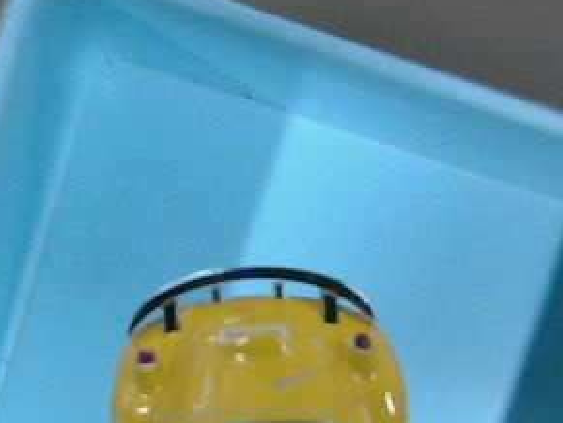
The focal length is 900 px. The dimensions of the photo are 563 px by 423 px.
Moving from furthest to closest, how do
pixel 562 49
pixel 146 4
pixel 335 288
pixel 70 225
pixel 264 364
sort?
1. pixel 562 49
2. pixel 70 225
3. pixel 146 4
4. pixel 335 288
5. pixel 264 364

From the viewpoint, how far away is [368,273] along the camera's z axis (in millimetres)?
283

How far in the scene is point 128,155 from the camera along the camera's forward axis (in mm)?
265

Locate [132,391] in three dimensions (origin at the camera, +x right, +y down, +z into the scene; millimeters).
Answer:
(-25, 30, 147)

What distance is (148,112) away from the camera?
0.872 ft

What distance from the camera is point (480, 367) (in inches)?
11.48

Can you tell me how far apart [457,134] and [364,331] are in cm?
10.3

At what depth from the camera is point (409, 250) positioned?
0.932ft

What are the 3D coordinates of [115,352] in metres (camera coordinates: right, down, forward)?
(-0.050, 0.043, 0.268)

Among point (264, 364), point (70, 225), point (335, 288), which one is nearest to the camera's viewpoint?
point (264, 364)

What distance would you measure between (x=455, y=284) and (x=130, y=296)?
102 mm

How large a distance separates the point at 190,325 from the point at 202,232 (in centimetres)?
11.9

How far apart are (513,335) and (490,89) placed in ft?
0.25

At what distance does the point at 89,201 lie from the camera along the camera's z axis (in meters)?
0.26

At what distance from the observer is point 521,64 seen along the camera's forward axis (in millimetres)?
288

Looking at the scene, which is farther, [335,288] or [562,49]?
[562,49]

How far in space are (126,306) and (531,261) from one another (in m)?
0.13

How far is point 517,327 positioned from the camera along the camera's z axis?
0.29 m

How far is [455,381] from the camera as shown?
29.1cm

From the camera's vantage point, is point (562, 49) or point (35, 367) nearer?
point (35, 367)

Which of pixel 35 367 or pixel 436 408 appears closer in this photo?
pixel 35 367

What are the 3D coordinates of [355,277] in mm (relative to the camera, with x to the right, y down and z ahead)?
(23, 21, 282)

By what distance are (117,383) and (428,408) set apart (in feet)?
0.53
